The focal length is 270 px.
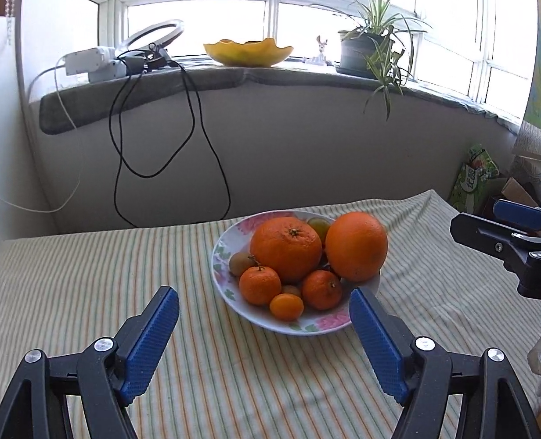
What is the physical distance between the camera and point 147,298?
0.834 feet

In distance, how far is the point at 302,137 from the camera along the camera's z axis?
21.50 inches

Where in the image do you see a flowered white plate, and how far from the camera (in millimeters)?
(226, 295), 231 millimeters

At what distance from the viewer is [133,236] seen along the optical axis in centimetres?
32.9

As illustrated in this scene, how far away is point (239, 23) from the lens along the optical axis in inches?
38.92

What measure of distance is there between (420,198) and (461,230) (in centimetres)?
35.2

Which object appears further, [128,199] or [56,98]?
[128,199]

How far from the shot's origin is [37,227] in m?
0.408

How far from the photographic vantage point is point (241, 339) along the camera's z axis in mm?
229

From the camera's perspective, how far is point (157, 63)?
1.466 feet

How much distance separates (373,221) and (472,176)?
71.9 cm

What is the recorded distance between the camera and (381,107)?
1.804 ft

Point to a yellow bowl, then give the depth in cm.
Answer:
[248, 51], 43.7 cm

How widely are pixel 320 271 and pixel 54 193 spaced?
1.841ft

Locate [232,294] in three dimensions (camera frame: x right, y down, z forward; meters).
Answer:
(-0.035, 0.068, 0.237)

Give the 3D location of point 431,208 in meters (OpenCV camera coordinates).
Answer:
(0.290, -0.019, 0.425)

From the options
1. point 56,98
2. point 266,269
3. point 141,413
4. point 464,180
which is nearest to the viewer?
point 141,413

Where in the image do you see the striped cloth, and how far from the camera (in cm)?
[94, 277], 26.4 cm

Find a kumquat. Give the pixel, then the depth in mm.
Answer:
(286,306), 218 mm

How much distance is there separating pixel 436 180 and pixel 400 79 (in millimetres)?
459

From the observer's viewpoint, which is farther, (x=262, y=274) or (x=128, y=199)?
(x=128, y=199)
